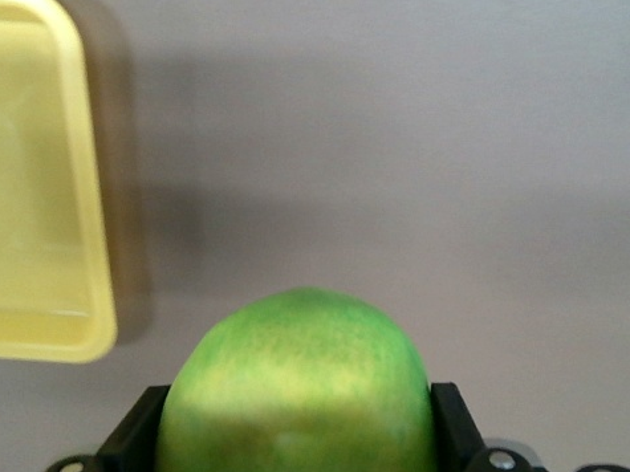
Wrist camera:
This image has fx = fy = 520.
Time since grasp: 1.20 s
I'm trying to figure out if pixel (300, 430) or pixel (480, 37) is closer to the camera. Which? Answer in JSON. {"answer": "pixel (300, 430)"}
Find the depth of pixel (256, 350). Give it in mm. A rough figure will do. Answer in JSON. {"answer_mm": 137}
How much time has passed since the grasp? 1.20 s have passed since the grasp.
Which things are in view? There is a green, apple-like fruit, a yellow tray, a black gripper and a grey surface.
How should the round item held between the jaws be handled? Grip it gently but firmly so that it doesn't get bruised or slip out.
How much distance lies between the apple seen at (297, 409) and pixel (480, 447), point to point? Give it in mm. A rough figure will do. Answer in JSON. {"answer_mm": 43}
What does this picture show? A black gripper holds a green, apple-like fruit above a plain grey surface, with part of a yellow tray at the left.
